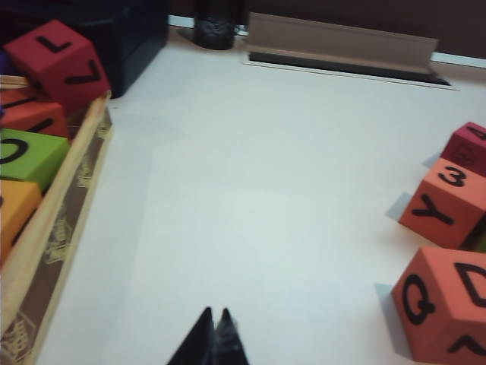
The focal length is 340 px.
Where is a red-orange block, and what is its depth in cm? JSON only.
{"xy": [446, 208], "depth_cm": 28.1}
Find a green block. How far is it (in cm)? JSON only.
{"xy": [33, 156], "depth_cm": 23.6}
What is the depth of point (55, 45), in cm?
28.6
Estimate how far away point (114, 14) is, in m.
0.39
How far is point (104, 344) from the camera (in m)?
0.20
